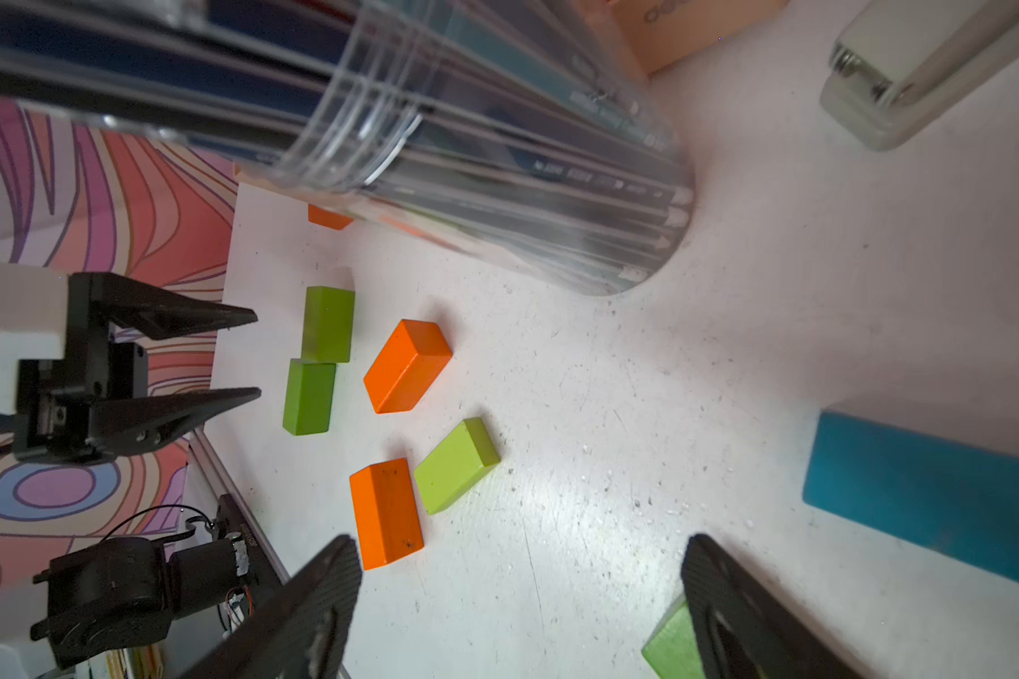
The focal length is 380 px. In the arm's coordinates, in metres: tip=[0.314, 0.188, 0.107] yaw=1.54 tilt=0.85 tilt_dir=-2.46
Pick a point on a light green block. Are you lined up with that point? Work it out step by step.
Light green block: at (458, 463)
Spot straight below the gripper: (655, 484)
Gap right in the image ≈ -0.113 m
Gap up in the image ≈ 0.000 m
Image right, in the arm's axes = (cos(yaw), sin(yaw)) = (cos(1.54), sin(1.54)) = (0.031, 1.000)
Image up, in the arm's axes = (-sin(yaw), cos(yaw)) = (-1.000, 0.031)
Move = gap right · image right + gap up · image up = -0.113 · (0.031, 1.000) + 0.000 · (-1.000, 0.031) = (-0.004, -0.113) m
Goal = tip + move = (0.314, 0.188) + (-0.004, -0.113) = (0.310, 0.075) m
Distance to move = √((-0.004)² + (-0.113)²) = 0.113 m
Lined up (within 0.02 m)? 0.113 ≥ 0.02, so no
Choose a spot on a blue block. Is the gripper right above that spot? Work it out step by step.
Blue block: at (866, 475)
Spot straight below the gripper: (655, 484)
Gap right in the image ≈ 0.073 m
Gap up in the image ≈ 0.014 m
Image right, in the arm's axes = (cos(yaw), sin(yaw)) = (cos(1.54), sin(1.54)) = (0.031, 1.000)
Image up, in the arm's axes = (-sin(yaw), cos(yaw)) = (-1.000, 0.031)
Move = gap right · image right + gap up · image up = 0.073 · (0.031, 1.000) + 0.014 · (-1.000, 0.031) = (-0.012, 0.073) m
Goal = tip + move = (0.314, 0.188) + (-0.012, 0.073) = (0.302, 0.261) m
Distance to move = √((-0.012)² + 0.073²) = 0.074 m
Lined up (within 0.02 m)? 0.074 ≥ 0.02, so no
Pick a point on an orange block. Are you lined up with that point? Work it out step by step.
Orange block: at (416, 352)
Spot straight below the gripper: (655, 484)
Gap right in the image ≈ -0.136 m
Gap up in the image ≈ 0.062 m
Image right, in the arm's axes = (cos(yaw), sin(yaw)) = (cos(1.54), sin(1.54)) = (0.031, 1.000)
Image up, in the arm's axes = (-sin(yaw), cos(yaw)) = (-1.000, 0.031)
Move = gap right · image right + gap up · image up = -0.136 · (0.031, 1.000) + 0.062 · (-1.000, 0.031) = (-0.066, -0.134) m
Goal = tip + move = (0.314, 0.188) + (-0.066, -0.134) = (0.248, 0.054) m
Distance to move = √((-0.066)² + (-0.134)²) = 0.149 m
Lined up (within 0.02 m)? 0.149 ≥ 0.02, so no
